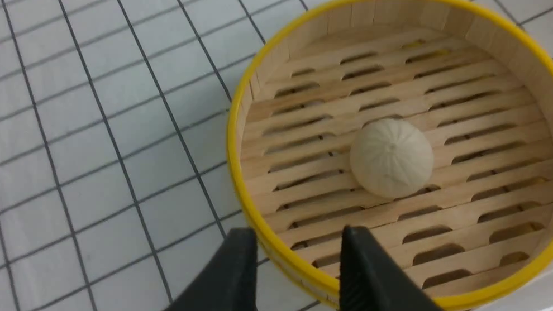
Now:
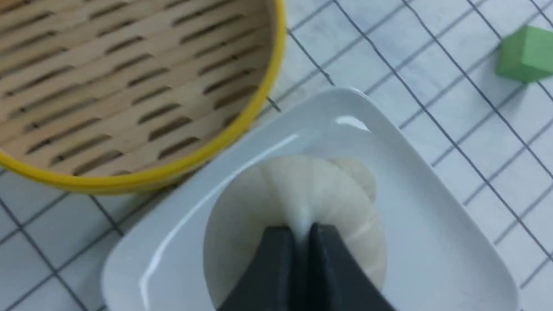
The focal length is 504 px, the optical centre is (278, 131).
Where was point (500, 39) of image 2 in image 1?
out of view
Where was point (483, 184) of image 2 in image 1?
out of view
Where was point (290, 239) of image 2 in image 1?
on the gripper
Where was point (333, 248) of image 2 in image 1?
on the gripper
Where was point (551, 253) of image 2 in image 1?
out of view
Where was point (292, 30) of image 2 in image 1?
out of view
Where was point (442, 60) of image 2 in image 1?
out of view
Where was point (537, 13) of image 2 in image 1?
out of view
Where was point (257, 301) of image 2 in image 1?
on the gripper
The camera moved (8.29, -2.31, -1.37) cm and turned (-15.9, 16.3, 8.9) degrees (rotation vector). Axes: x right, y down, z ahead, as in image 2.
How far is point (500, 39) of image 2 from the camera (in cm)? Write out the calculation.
Same point in image 1: out of view, so can't triangulate
Depth by eye ≈ 43.9 cm
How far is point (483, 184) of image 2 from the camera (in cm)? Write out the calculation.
Same point in image 1: out of view, so can't triangulate
Depth by eye ≈ 40.9 cm
